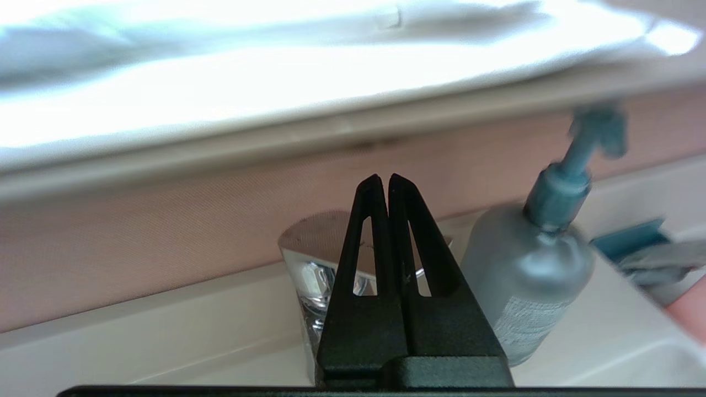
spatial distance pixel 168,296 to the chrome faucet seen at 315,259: 0.172 metres
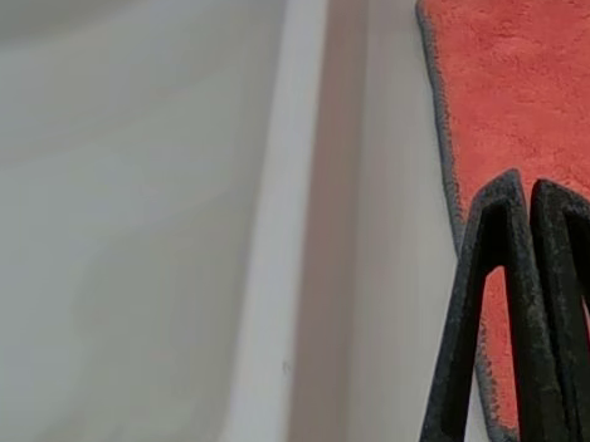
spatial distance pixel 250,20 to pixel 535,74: 0.128 metres
